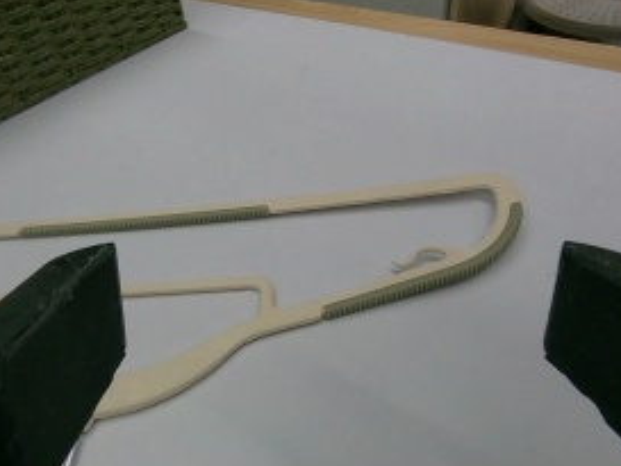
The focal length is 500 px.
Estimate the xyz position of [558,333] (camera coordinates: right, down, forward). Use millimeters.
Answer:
(48, 19, 97)

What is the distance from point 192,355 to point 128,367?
0.03 meters

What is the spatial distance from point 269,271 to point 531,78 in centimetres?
25.7

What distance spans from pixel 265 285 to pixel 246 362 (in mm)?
42

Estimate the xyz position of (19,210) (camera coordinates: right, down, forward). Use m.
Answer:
(-0.182, -0.014, 0.300)

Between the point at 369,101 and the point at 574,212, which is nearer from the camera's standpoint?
the point at 574,212

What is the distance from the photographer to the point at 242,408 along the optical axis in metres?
0.19

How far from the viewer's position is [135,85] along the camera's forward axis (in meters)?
0.42

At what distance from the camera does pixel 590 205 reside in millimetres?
265

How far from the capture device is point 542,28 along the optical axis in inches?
69.18

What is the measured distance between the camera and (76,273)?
0.260ft

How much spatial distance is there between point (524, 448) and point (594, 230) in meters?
0.13

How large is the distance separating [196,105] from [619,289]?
1.136 ft

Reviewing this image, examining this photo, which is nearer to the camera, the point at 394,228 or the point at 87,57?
the point at 394,228

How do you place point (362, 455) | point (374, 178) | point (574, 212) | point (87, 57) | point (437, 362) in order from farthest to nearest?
point (87, 57) > point (374, 178) > point (574, 212) > point (437, 362) > point (362, 455)

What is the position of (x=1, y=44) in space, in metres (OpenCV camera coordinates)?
(-0.236, -0.144, 0.365)

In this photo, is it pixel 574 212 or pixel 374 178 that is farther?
pixel 374 178

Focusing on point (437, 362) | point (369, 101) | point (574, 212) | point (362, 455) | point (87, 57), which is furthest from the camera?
point (87, 57)

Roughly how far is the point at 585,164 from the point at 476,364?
0.519ft

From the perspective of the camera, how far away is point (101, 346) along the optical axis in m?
0.08

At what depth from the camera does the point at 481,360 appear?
0.20 meters

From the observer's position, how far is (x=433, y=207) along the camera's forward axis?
0.27 meters

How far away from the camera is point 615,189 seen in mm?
272
